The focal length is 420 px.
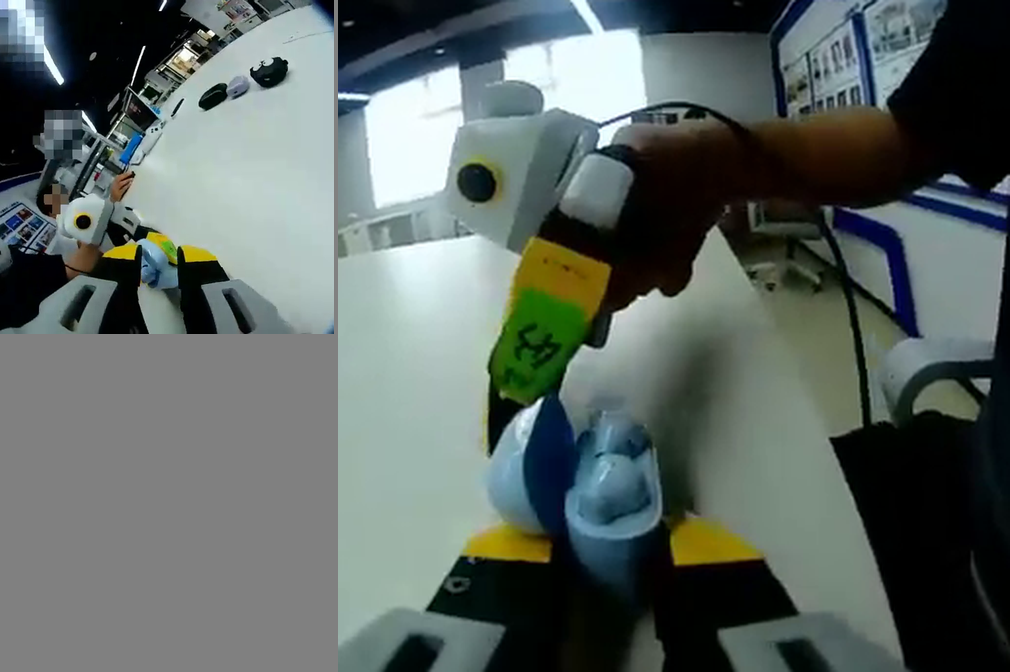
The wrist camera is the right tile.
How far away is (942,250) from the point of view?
1655 millimetres

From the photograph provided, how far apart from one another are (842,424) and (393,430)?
1483mm

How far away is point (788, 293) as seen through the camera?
2785mm

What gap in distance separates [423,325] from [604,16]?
15.929ft

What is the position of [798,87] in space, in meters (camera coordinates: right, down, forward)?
(1.288, -2.352, 3.324)

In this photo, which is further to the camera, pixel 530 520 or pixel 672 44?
pixel 672 44

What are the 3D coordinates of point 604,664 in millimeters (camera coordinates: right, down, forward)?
(-14, 85, 80)

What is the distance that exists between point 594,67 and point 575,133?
4.98 metres

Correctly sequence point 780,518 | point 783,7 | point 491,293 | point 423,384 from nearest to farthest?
point 780,518, point 423,384, point 491,293, point 783,7

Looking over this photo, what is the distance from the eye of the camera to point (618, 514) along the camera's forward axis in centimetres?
8.7

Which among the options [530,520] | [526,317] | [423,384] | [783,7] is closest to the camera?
[530,520]

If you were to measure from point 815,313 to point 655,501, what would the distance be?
98.38 inches

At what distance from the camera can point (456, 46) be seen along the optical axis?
3439 millimetres

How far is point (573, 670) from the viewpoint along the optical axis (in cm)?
7.7

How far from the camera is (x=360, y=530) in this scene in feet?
0.36

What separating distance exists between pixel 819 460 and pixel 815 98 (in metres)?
3.69

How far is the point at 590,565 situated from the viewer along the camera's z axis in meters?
0.09

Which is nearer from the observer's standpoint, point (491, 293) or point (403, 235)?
point (491, 293)

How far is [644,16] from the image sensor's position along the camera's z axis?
145.73 inches

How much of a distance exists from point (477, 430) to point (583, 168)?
5.07 inches

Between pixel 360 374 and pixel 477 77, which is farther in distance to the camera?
pixel 477 77

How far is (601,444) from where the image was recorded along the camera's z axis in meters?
0.10

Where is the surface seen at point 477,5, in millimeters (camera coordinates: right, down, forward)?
(-1744, -3233, 2674)
